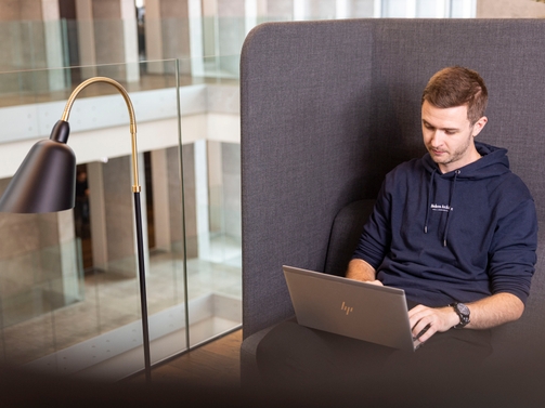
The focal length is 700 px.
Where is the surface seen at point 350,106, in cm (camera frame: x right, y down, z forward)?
(25, -31, 223)

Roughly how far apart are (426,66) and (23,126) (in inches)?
109

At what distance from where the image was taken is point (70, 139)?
194 inches

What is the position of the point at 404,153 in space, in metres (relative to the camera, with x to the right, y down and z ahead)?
(0.44, -0.17, 2.31)

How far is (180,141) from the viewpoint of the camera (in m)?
2.83

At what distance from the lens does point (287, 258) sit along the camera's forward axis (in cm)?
208

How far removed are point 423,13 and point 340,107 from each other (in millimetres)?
3745

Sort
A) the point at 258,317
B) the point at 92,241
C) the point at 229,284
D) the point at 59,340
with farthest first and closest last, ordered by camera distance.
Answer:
the point at 92,241
the point at 229,284
the point at 59,340
the point at 258,317

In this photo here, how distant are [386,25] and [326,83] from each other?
0.36 meters

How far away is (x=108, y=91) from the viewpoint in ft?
17.4

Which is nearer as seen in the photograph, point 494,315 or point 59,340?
point 494,315

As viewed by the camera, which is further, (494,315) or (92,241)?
(92,241)

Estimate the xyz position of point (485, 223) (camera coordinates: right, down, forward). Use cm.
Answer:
(56, 5, 183)

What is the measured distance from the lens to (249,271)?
198 centimetres

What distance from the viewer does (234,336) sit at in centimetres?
322

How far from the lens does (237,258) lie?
4.35 meters

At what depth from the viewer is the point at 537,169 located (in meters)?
2.05

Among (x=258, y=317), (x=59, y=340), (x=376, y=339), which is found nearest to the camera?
(x=376, y=339)

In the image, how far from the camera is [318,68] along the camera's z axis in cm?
207

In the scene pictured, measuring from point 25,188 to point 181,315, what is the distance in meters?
2.07

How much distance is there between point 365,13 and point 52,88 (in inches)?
120

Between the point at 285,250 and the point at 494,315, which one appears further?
the point at 285,250

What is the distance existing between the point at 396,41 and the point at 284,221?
72 cm
